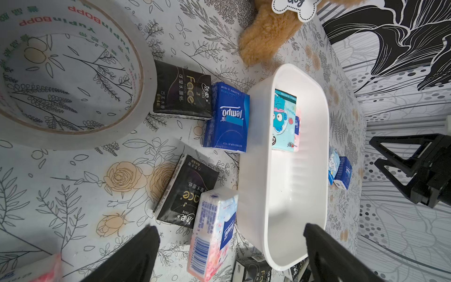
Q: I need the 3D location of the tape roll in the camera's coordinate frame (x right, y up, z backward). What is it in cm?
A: (-12.3, 4.5, -13.1)
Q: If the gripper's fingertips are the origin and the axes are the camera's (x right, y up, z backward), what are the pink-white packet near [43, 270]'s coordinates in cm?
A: (-12.0, -2.8, -0.7)
